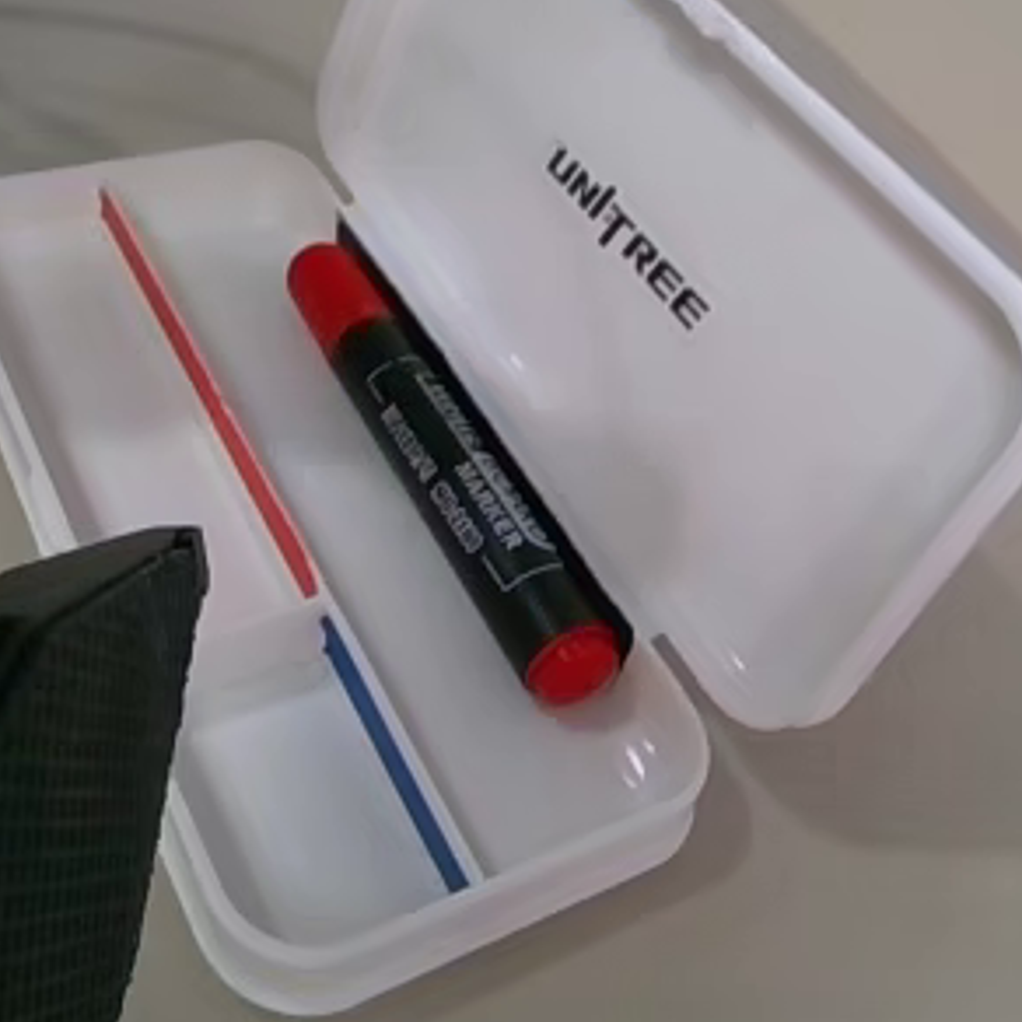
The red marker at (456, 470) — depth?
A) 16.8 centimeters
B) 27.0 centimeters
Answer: B
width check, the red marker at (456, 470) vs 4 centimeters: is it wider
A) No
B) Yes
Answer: A
